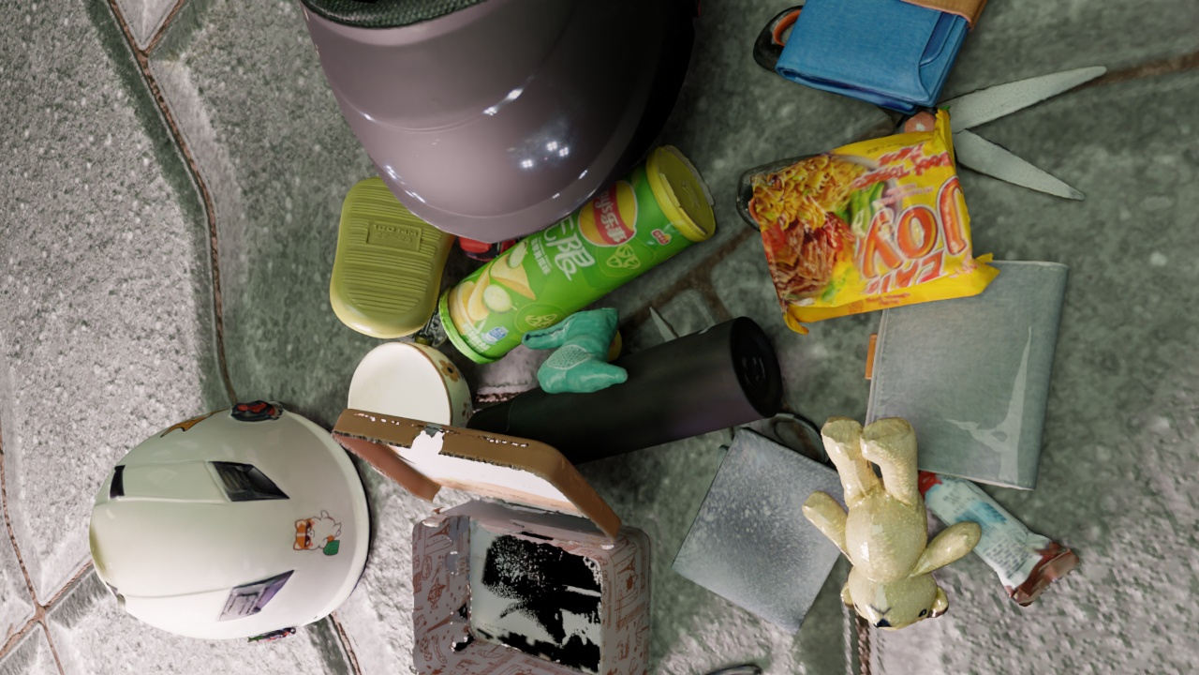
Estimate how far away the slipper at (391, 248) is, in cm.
67.3
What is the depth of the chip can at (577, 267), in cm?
63.3
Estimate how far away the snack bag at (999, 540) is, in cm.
51.8
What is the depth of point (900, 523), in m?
0.474
